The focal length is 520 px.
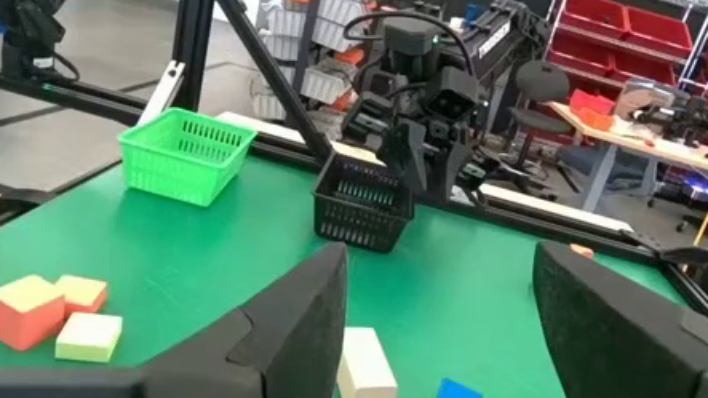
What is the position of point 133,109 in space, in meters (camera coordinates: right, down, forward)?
(-0.308, -0.126, 0.738)

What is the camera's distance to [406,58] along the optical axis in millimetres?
564

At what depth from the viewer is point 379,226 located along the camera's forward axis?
540mm

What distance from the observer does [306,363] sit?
7.5 centimetres

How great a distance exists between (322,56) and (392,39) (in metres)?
1.657

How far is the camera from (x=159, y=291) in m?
0.416

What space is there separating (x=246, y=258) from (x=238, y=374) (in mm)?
439

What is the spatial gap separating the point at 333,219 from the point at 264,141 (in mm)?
249

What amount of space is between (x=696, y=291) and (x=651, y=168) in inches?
112.57

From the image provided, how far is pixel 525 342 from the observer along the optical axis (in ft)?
1.540

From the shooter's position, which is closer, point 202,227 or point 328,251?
point 328,251

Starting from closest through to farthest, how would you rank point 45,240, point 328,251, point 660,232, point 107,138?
point 328,251, point 45,240, point 107,138, point 660,232

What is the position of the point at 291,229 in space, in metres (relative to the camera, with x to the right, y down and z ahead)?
(-0.065, 0.032, 0.557)

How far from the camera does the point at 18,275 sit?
1.292 ft

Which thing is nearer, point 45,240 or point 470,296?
point 45,240

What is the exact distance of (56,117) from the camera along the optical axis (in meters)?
2.710

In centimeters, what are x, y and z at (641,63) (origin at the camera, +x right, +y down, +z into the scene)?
(217.5, -102.6, 369.9)

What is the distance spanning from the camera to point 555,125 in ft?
10.323

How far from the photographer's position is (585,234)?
73.0cm

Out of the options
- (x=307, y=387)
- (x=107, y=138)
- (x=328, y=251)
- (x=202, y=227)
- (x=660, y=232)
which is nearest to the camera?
(x=307, y=387)

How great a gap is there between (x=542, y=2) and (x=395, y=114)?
12.135ft

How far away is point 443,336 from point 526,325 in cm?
10.2

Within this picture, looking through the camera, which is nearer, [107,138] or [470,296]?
[470,296]
